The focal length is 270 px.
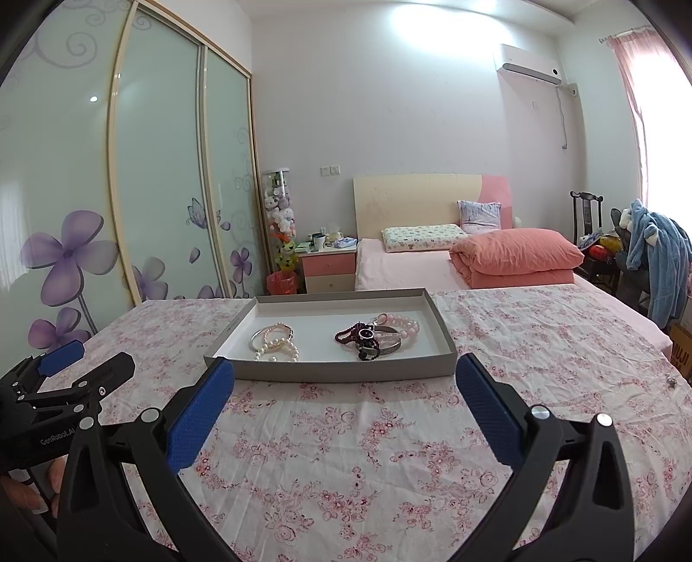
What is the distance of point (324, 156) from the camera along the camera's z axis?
2.228 m

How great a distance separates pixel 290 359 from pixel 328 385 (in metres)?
0.080

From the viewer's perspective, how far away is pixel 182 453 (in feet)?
0.191

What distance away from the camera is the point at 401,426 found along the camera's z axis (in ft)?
0.767

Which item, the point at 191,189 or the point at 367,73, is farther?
the point at 367,73

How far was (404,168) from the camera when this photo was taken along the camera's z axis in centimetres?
221.1

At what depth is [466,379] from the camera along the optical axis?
0.096m

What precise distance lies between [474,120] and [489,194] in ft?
2.434

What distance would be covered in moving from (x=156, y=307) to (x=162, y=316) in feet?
0.319

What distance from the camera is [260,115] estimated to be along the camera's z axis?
2.111 m

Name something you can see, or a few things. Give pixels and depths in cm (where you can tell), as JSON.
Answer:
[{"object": "pink bead bracelet", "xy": [377, 334]}, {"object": "shallow grey tray", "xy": [346, 372], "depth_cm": 29.7}]

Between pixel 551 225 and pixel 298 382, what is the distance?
3.054 meters

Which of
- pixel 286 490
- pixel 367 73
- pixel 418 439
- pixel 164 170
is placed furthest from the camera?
pixel 367 73

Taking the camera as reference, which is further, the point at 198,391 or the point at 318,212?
the point at 318,212

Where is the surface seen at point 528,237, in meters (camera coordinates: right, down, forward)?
(0.976, -0.232, 1.169)

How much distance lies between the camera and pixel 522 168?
2.070 metres

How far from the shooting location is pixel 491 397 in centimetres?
7.5

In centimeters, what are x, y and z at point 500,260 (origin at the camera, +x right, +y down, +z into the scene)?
(73.9, -9.6, 112.4)
